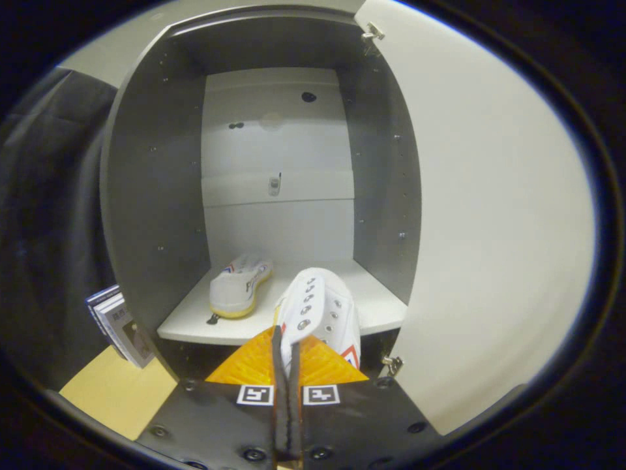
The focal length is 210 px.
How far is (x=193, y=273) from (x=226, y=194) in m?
0.206

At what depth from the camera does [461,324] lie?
0.495ft

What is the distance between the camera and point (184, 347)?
250mm

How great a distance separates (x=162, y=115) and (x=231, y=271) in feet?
0.983

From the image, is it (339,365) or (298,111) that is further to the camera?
(298,111)

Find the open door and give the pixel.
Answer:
(492, 216)

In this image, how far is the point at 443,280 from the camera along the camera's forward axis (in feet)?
0.617

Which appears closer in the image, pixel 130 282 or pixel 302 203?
pixel 130 282

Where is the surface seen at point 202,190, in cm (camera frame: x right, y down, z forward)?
(-24.0, -11.4, 41.7)

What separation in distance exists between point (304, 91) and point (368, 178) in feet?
0.998

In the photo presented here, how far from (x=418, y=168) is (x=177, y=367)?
1.501 ft

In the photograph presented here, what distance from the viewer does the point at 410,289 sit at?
0.259 meters

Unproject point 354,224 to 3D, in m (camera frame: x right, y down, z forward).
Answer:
(0.096, -0.027, 0.486)

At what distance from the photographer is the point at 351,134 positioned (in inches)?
16.80

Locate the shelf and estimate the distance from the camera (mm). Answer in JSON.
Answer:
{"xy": [373, 307], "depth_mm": 267}

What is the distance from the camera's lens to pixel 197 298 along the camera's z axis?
284mm

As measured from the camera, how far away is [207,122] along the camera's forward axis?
1.268 ft

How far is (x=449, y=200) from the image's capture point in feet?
0.581
